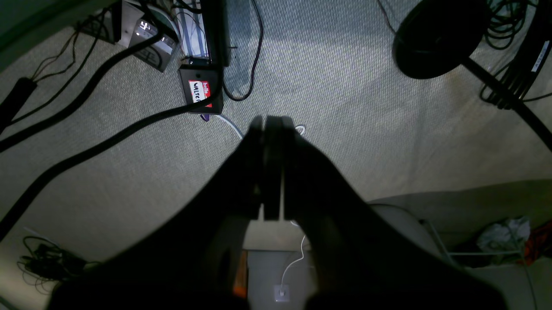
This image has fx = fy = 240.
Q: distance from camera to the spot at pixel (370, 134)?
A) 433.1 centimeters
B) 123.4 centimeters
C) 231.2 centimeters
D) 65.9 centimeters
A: D
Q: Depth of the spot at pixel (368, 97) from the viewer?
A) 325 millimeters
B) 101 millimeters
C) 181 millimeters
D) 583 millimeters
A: D
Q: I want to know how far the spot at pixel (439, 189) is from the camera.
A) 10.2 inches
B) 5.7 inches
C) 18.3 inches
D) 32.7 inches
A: D
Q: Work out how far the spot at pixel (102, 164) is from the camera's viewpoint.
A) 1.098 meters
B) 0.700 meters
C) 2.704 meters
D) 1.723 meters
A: B
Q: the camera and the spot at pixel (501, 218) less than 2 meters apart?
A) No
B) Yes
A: B
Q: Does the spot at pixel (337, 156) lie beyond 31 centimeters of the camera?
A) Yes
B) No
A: A
